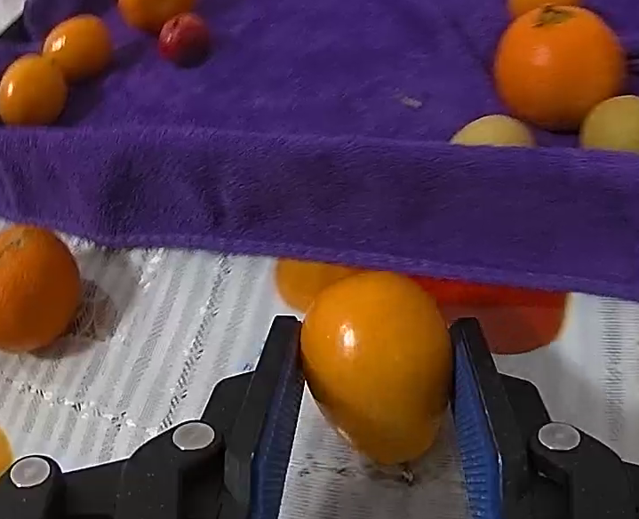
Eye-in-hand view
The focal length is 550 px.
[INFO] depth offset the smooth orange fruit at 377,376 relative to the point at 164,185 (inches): -2.1
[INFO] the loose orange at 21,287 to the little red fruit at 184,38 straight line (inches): 5.3
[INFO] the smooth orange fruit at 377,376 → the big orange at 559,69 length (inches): 4.2
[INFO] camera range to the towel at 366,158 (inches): 5.1
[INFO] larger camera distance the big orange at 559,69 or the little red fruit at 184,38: little red fruit
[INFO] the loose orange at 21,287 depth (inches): 5.7
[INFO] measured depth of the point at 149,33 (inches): 10.0
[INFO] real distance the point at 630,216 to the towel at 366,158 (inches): 2.6
